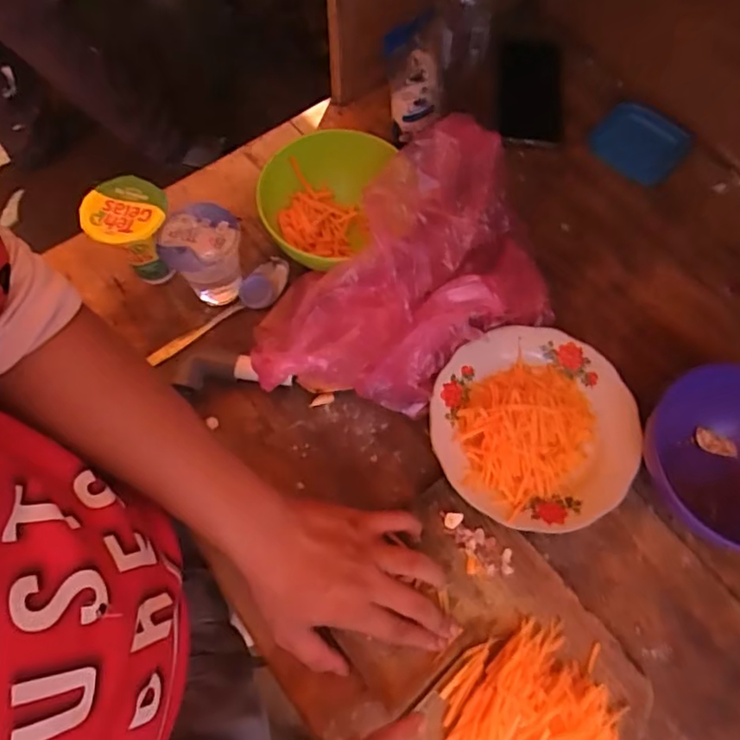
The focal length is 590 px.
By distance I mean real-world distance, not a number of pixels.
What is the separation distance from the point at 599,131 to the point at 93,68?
1147mm

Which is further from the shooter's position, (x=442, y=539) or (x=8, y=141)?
(x=8, y=141)

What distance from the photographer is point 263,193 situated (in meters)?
0.59

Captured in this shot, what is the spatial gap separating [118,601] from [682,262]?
0.57m

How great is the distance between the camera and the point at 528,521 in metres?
0.49

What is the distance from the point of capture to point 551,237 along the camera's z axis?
0.62 m

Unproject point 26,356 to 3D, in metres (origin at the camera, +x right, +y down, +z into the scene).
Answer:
(-0.187, -0.008, 0.325)

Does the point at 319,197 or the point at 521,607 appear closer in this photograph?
the point at 521,607

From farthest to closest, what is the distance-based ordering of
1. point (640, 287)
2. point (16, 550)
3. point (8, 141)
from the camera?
point (8, 141) > point (640, 287) > point (16, 550)

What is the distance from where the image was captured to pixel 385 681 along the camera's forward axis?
466 millimetres

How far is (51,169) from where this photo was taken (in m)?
1.65

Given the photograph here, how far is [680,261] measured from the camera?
0.59 meters

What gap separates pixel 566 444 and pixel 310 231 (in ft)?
1.03

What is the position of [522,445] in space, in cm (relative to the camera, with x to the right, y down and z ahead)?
(13.0, 6.4, 50.3)

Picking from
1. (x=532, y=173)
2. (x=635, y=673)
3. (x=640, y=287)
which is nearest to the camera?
(x=635, y=673)

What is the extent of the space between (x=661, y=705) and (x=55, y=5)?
1440 mm

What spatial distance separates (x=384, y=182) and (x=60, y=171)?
1.51 m

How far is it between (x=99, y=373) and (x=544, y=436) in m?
0.36

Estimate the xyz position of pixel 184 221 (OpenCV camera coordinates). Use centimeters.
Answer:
(-16.6, -13.4, 52.5)

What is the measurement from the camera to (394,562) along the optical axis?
1.441 feet

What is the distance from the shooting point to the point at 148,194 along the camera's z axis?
20.56 inches

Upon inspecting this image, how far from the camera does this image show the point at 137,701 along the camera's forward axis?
30.9 cm

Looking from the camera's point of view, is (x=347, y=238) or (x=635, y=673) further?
(x=347, y=238)
